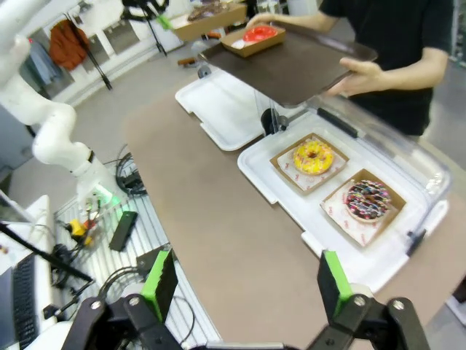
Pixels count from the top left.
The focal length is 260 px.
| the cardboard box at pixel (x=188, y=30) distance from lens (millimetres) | 421 |
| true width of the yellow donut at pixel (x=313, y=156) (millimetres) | 94 |
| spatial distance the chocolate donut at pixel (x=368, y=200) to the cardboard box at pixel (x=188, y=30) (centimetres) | 47 |
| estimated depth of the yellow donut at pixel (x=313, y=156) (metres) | 0.60 |
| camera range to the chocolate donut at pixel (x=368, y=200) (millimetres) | 482 |
